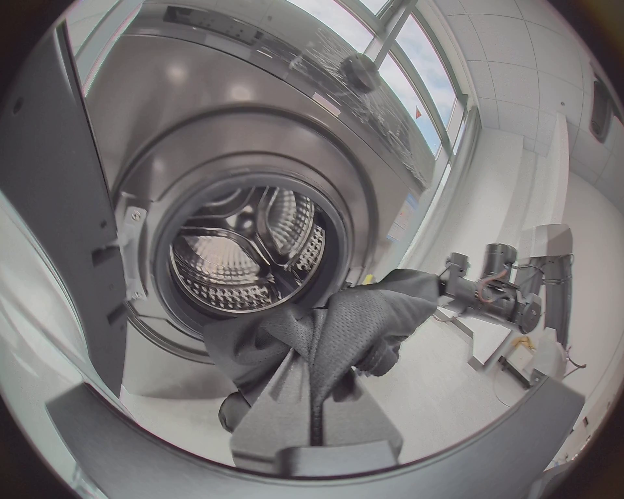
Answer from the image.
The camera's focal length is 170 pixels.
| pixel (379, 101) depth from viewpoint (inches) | 7 |
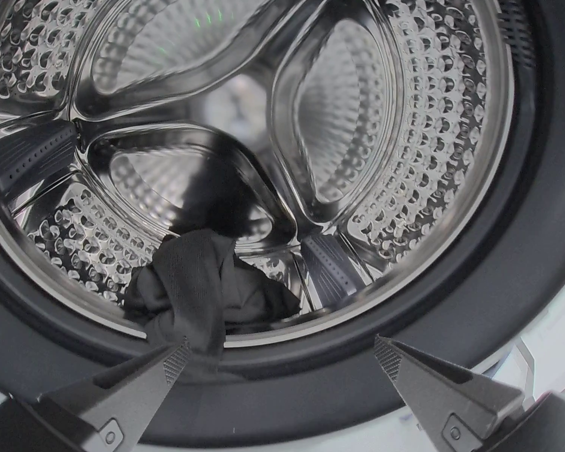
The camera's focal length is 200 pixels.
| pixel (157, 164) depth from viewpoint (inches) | 10 |
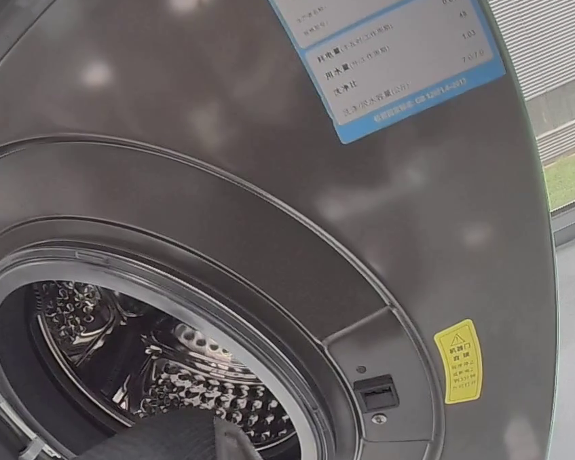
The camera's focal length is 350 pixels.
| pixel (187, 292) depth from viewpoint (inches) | 7 |
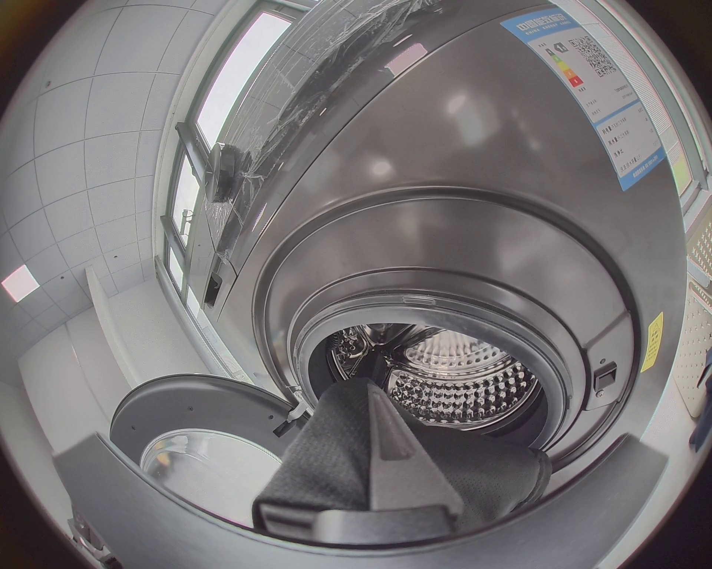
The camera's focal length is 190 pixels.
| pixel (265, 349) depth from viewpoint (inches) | 10 |
